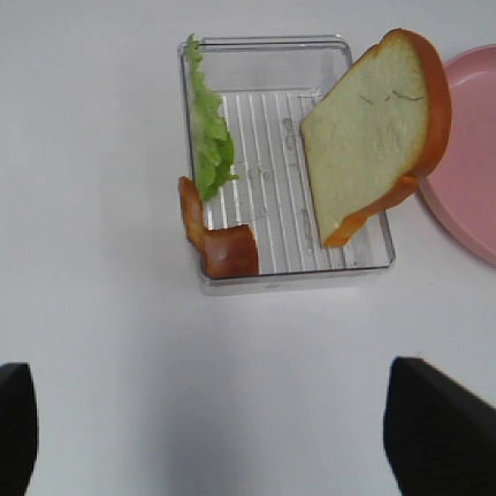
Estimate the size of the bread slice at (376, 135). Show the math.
Physical size ≈ 13.5 cm
Endpoints: (314, 204), (441, 64)
Apparent size = sqrt((441 - 314)^2 + (204 - 64)^2) = 189 px
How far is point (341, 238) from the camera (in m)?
0.418
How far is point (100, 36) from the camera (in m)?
0.487
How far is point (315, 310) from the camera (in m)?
0.416
